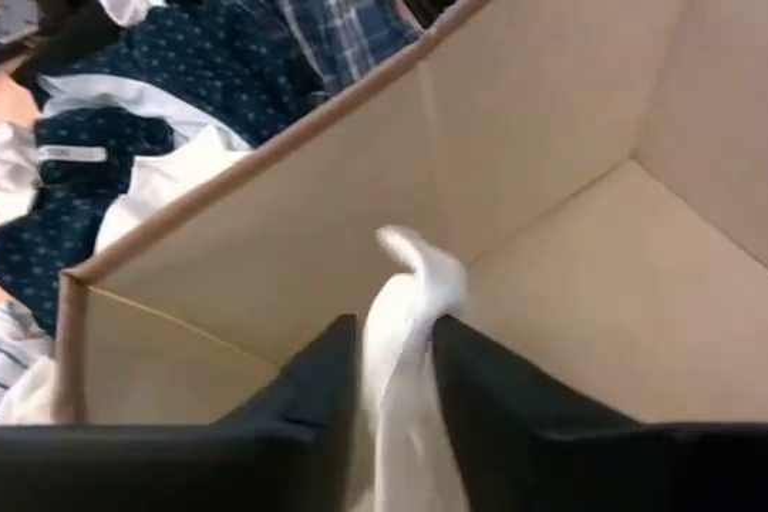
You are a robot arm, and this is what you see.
**Question:** How far across, left or right, is the white garment at (x=423, y=293) from the jaws? (in mm) No need to be exact.
**Answer:** The sideways correction needed to align the end effector with the white garment at (x=423, y=293) is 7 millimetres right.

**Question:** how to center the jaws on the navy dotted garment at (x=214, y=51)? left or right, up or down, how much
(in mm) No need to be exact.
**Answer:** To face the navy dotted garment at (x=214, y=51) head-on, the hand should translate 121 millimetres left and 88 millimetres up.

**Question:** lateral delta fingertips to the navy dotted cloth at (x=40, y=243)
(in mm) No need to be exact.
**Answer:** To line the gripper up with the navy dotted cloth at (x=40, y=243), it needs to move 233 millimetres left.

**Question:** tcp to the navy dotted garment at (x=214, y=51) along the approach axis, how far
(in mm) No need to be exact.
**Answer:** Looking down the gripper's axis, the fingertips are behind the navy dotted garment at (x=214, y=51) by 309 millimetres.

**Question:** Determine the vertical component, in the gripper camera image, of the white garment at (x=423, y=293)'s offset from the gripper's pointing line. (in mm) No need to be exact.
**Answer:** According to the wrist camera, the white garment at (x=423, y=293) sits relative to the claw's center line at 11 millimetres up.

**Question:** Tool tip moves 100 millimetres along its heading. Still short of the navy dotted cloth at (x=40, y=243) afterwards?
**Answer:** Yep.

